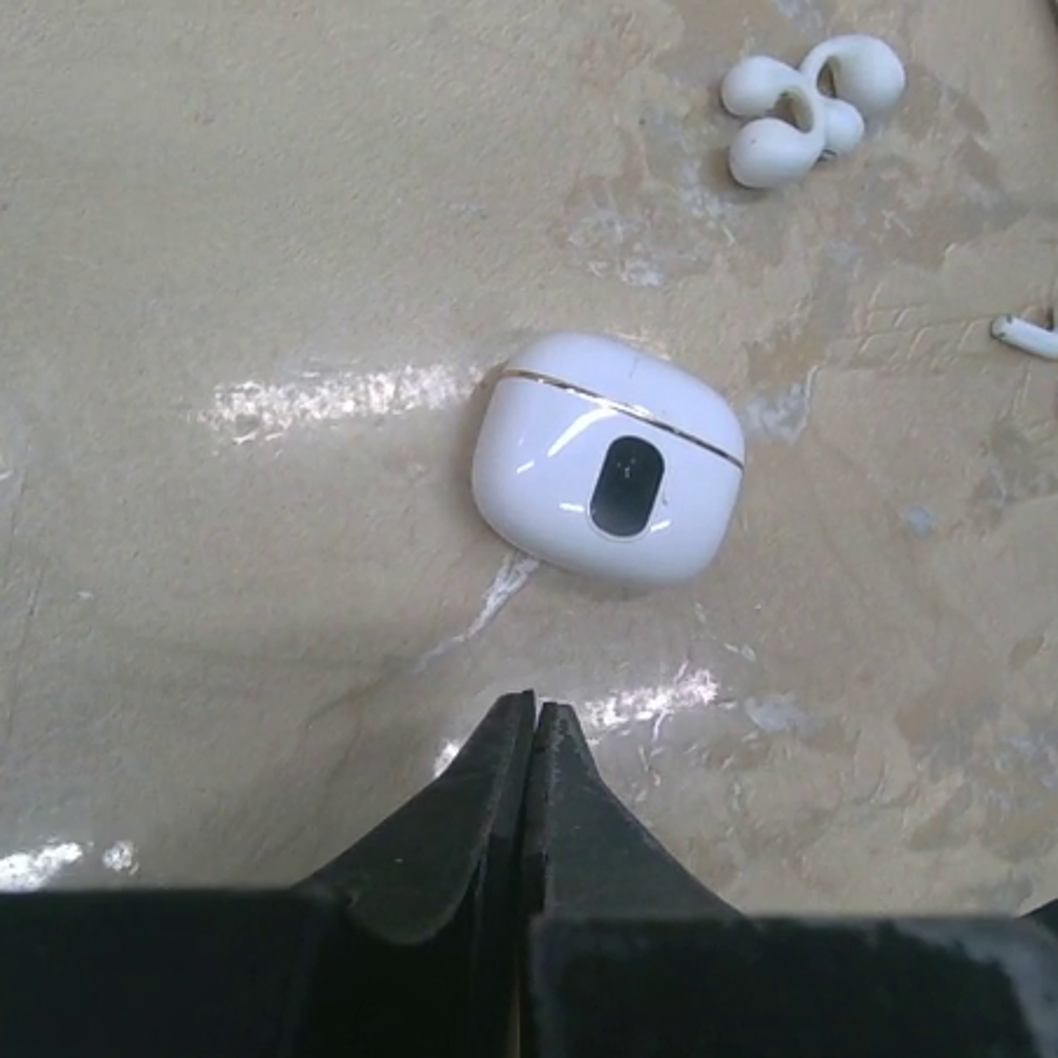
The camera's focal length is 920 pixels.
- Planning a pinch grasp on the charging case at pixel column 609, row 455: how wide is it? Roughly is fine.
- 5 centimeters
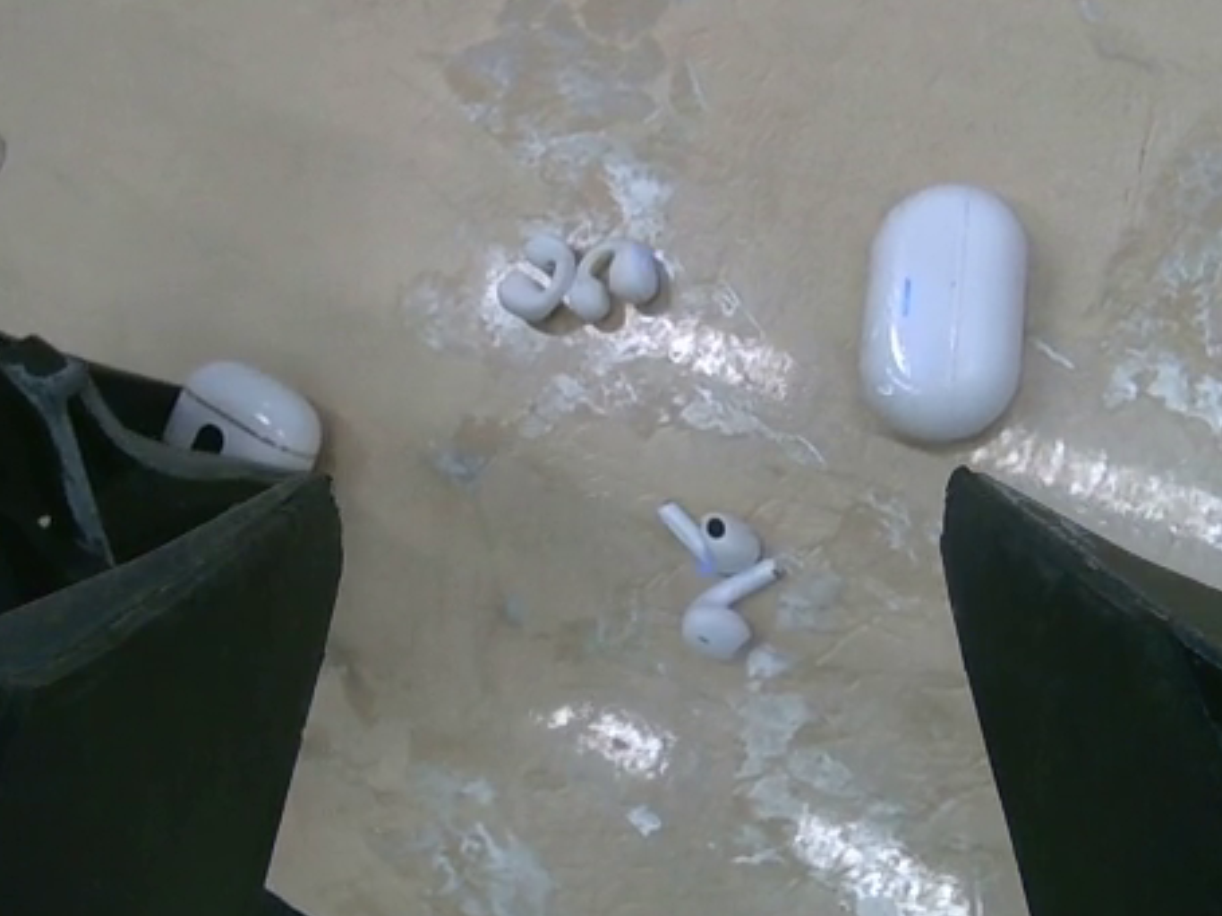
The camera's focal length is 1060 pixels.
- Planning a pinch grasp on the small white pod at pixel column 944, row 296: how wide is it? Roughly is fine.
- 4 centimeters
